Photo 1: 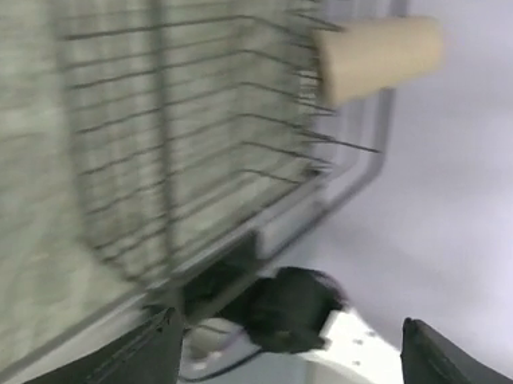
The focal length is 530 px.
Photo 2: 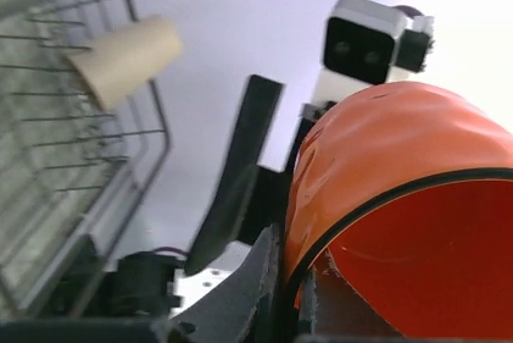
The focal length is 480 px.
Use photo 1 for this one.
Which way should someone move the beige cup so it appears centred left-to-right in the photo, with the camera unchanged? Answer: left
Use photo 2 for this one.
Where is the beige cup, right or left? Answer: left
